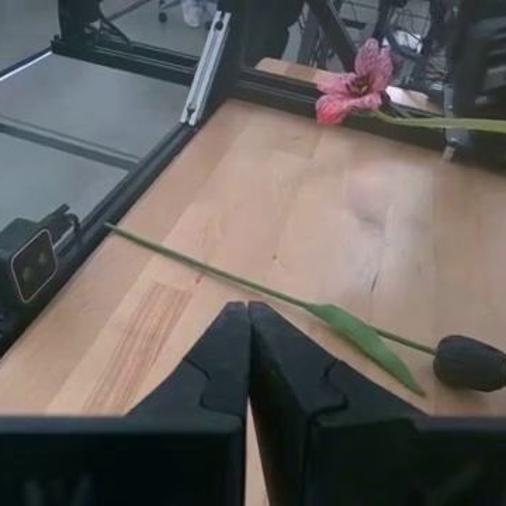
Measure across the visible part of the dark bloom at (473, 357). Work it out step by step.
Real size ≈ 3.3 cm
Edges: (468, 389), (476, 340)
Apparent size = √((476 - 468)² + (389 - 340)²) = 50 px
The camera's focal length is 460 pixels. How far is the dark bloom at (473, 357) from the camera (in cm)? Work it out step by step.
Distance from the camera = focal length × real size / apparent size = 460 × 3.3 / 50 = 30.4 cm
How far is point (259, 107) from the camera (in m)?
0.61
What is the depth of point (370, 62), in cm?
16.1
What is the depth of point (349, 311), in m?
0.36
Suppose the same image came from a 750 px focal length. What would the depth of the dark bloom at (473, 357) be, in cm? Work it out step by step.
Distance from the camera = focal length × real size / apparent size = 750 × 3.3 / 50 = 49.5 cm
